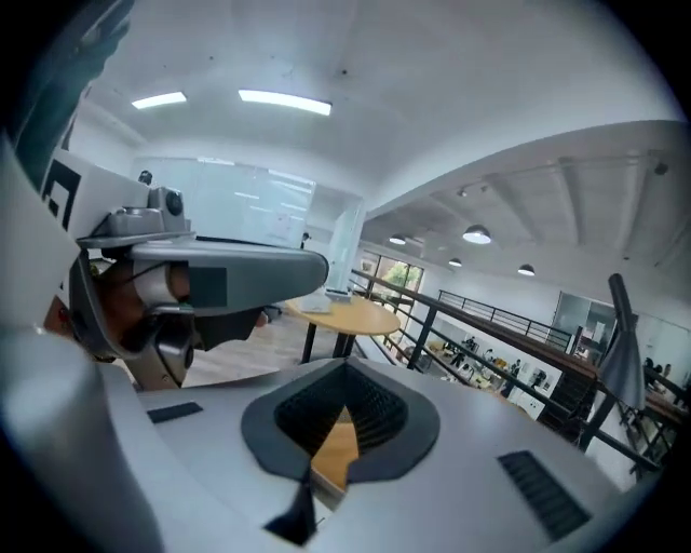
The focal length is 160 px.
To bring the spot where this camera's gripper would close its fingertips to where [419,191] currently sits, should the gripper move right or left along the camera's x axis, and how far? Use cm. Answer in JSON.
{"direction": "right", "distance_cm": 92.9}

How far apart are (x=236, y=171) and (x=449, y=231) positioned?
24.394 ft

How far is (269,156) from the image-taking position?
2615 millimetres

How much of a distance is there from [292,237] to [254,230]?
72.4 centimetres

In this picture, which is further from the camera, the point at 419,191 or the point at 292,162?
the point at 292,162

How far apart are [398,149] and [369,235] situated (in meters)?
4.33

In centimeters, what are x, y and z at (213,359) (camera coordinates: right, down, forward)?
(-120.3, 76.0, 114.7)

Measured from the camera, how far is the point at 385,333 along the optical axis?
3.379ft

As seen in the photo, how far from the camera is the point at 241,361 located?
128.7 centimetres

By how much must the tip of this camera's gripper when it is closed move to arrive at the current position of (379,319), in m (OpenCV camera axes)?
(0.282, 0.294, 1.158)

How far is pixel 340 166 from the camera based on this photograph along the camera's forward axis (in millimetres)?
2963

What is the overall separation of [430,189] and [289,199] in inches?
94.36

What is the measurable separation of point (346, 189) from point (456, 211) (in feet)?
11.65

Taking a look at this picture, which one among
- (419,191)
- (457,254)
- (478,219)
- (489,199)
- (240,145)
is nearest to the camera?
(419,191)

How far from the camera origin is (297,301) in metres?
1.09

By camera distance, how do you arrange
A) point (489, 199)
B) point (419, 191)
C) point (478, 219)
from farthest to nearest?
point (478, 219), point (489, 199), point (419, 191)

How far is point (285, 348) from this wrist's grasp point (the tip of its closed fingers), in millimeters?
1956

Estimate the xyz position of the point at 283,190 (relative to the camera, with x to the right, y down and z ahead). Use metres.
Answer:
(-1.170, -1.618, 2.771)

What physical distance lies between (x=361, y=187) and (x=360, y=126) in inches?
48.12

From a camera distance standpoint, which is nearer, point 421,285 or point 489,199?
point 489,199

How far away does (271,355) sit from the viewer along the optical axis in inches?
60.28

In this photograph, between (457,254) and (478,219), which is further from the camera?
(457,254)

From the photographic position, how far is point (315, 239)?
5.24 metres

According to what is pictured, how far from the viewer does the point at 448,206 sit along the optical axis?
4098 mm

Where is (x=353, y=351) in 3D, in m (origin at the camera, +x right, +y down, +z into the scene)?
(0.120, 1.082, 2.200)

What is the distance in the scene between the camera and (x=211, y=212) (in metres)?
2.52

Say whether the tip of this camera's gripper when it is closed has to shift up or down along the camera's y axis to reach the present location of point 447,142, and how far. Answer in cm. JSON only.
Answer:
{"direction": "up", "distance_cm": 149.4}
